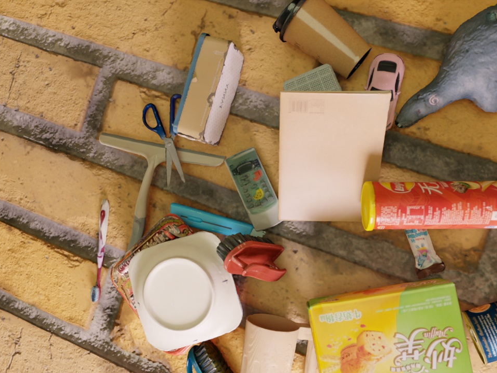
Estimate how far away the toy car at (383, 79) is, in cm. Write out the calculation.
Opposite edges: (401, 58), (386, 129)
Physical span across the line of sight ≈ 11.3 cm
Apparent span = √((401 − 386)² + (129 − 58)²) = 73 px
Focal length ≈ 480 px
Distance from the camera = focal length × physical span / apparent span = 480 × 11.3 / 73 = 74.3 cm
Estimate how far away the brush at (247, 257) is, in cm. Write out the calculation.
Opposite edges: (218, 255), (285, 269)
Physical span across the line of sight ≈ 10.3 cm
Apparent span = √((285 − 218)² + (269 − 255)²) = 68 px
Distance from the camera = focal length × physical span / apparent span = 480 × 10.3 / 68 = 72.7 cm
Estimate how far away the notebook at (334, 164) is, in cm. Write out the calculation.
Opposite edges: (334, 91), (334, 221)
Physical span across the line of sight ≈ 18.9 cm
Apparent span = 221 − 91 = 130 px
Distance from the camera = focal length × physical span / apparent span = 480 × 18.9 / 130 = 69.8 cm
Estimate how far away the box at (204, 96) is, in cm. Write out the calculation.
Opposite edges: (224, 39), (194, 141)
Physical span across the line of sight ≈ 17.4 cm
Apparent span = √((224 − 194)² + (141 − 39)²) = 106 px
Distance from the camera = focal length × physical span / apparent span = 480 × 17.4 / 106 = 78.8 cm
